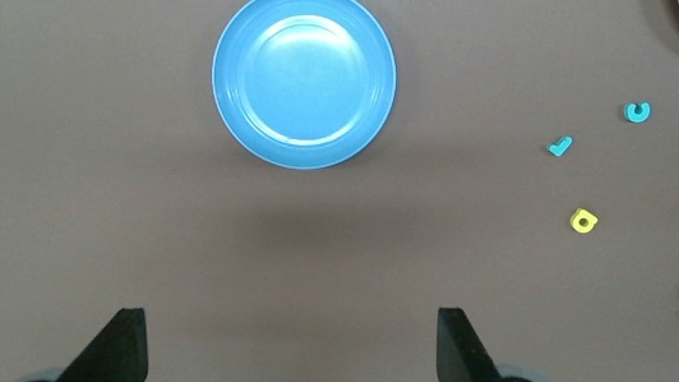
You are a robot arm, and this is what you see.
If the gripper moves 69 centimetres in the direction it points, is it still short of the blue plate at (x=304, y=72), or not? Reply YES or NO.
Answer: NO.
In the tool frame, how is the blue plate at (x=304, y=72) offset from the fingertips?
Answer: 1.2 centimetres to the left, 9.4 centimetres up, 38.9 centimetres forward.
